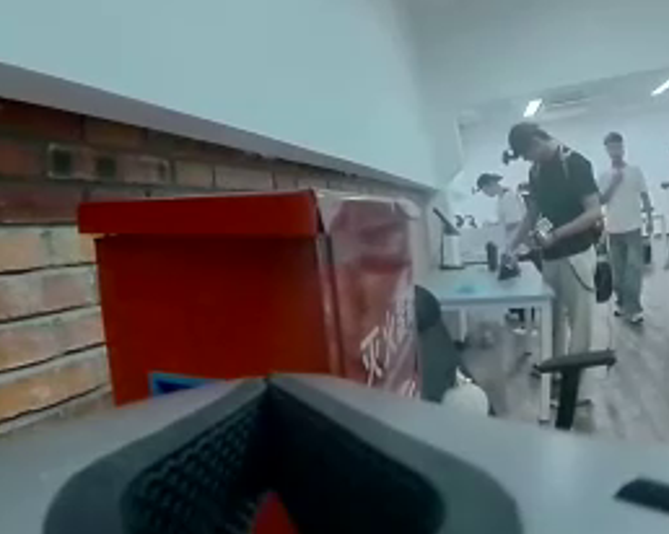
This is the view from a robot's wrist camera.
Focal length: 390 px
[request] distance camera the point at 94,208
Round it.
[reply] 24 centimeters
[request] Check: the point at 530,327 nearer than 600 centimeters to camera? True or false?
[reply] true
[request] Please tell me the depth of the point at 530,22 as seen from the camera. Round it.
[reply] 256 centimeters
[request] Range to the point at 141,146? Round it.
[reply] 55 centimeters
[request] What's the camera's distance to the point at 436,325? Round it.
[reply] 141 centimeters
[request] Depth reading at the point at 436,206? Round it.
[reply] 317 centimeters
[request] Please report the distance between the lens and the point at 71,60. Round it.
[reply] 30 centimeters
